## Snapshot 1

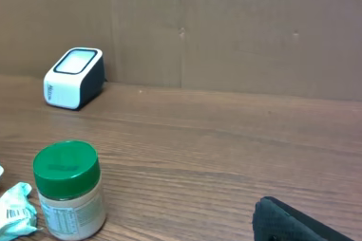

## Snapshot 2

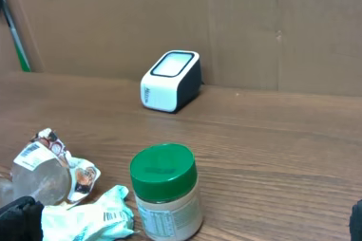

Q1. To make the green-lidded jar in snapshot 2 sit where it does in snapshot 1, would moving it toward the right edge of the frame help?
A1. no

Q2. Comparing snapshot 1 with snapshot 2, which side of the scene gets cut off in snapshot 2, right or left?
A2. right

